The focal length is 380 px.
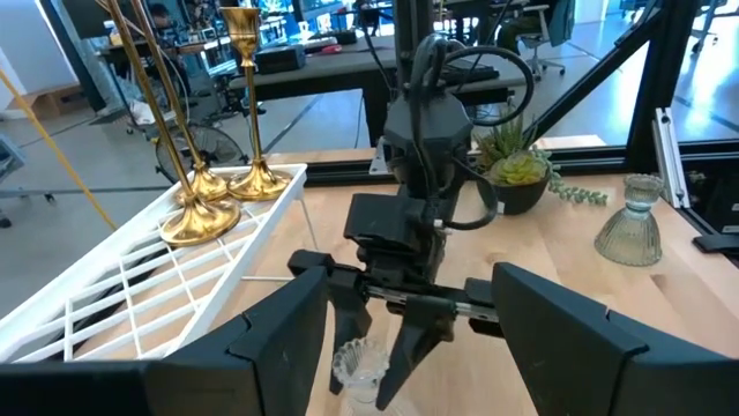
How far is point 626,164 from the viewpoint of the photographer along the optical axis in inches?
23.62

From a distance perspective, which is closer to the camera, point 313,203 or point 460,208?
point 460,208

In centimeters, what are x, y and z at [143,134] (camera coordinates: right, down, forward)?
(-251.2, -84.6, 407.4)

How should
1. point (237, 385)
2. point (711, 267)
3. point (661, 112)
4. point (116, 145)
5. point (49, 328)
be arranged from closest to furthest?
1. point (237, 385)
2. point (49, 328)
3. point (711, 267)
4. point (661, 112)
5. point (116, 145)

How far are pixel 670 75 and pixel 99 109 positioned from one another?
236.42 inches

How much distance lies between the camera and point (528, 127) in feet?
1.800

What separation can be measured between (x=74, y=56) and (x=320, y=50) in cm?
489.9

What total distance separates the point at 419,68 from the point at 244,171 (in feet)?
0.726

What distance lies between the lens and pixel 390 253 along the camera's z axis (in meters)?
0.282

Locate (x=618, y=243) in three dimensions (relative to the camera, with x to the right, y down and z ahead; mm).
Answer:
(285, 37, 430)

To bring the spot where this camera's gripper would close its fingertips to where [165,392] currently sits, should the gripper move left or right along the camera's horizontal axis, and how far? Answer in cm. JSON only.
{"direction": "left", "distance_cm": 3.2}

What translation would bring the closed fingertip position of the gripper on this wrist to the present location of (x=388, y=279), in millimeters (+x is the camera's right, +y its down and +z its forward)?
(2, 31, 169)

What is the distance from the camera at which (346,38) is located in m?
1.291

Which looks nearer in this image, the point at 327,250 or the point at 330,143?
the point at 327,250

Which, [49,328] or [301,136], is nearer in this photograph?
[49,328]

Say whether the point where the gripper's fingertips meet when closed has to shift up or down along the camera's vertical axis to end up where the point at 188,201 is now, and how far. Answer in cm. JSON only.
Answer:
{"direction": "up", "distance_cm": 2.7}

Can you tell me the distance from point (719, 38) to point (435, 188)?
21.265 ft

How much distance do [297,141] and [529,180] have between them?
303.5cm

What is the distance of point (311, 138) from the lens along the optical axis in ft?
11.021

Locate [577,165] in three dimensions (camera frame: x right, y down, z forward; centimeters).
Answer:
(33.6, -7.5, 60.8)

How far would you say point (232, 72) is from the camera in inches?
178.08

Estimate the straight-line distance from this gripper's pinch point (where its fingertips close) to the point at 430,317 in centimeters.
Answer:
15.6

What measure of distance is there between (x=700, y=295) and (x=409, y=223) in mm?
339

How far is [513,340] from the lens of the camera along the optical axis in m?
0.093

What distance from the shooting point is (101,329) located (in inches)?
8.96

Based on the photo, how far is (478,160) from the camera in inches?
22.34

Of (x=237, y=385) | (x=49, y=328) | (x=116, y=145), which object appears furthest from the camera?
(x=116, y=145)
